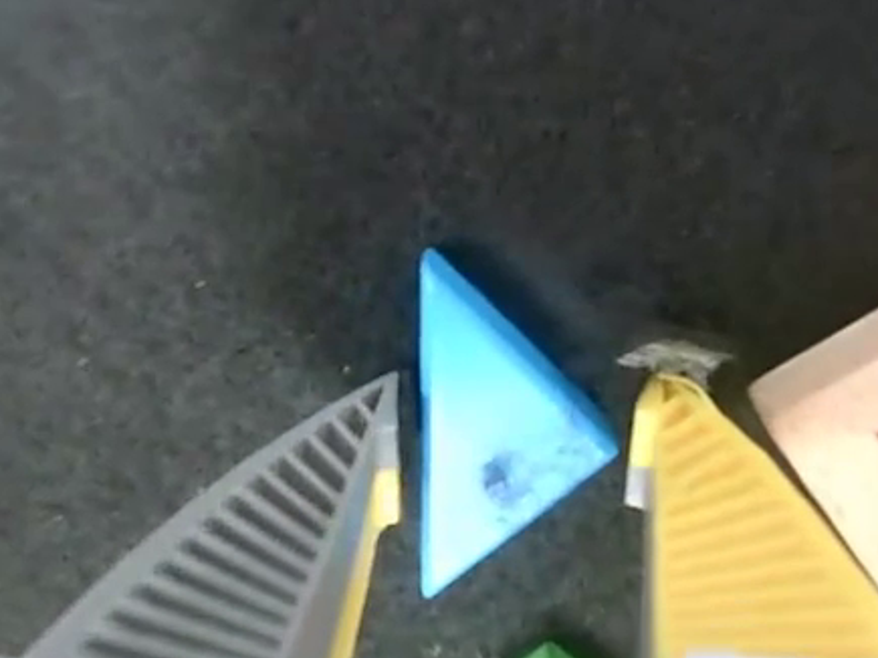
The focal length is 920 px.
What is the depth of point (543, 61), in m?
0.10
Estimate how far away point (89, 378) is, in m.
0.12
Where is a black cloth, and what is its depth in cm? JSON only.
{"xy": [134, 91], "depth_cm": 10.8}
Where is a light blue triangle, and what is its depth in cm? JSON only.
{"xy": [487, 434], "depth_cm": 11.3}
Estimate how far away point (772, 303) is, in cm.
11.5
